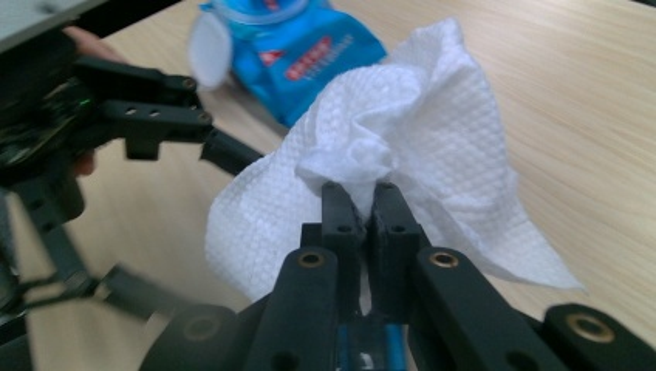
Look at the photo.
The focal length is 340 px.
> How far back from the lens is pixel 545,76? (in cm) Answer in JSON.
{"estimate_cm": 29.8}
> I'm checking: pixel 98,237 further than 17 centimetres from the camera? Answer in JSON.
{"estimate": true}
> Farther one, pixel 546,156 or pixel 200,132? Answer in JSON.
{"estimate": "pixel 546,156"}
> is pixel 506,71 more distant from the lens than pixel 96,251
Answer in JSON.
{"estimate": true}
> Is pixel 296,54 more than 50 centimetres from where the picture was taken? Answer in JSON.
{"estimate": false}
